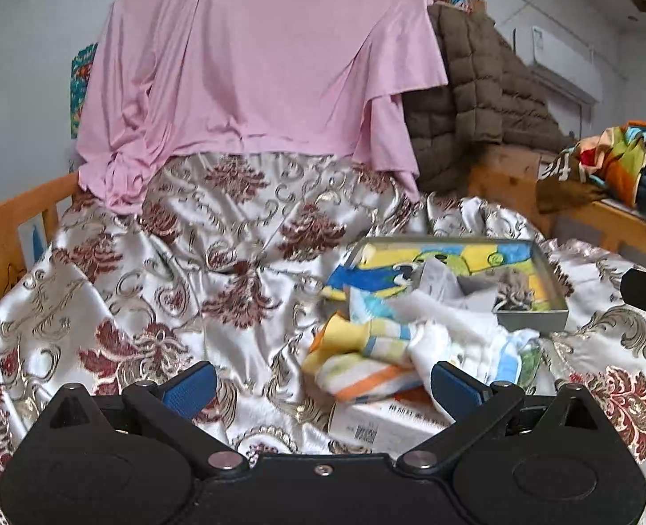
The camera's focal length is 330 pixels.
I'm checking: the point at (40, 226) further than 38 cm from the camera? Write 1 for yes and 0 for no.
1
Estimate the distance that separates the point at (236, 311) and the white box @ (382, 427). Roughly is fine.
About 25 cm
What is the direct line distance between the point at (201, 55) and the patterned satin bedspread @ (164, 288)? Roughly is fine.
About 94 cm
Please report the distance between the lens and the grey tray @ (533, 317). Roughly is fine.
About 37 cm
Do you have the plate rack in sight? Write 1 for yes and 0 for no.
0
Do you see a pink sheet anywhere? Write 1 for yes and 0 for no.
1
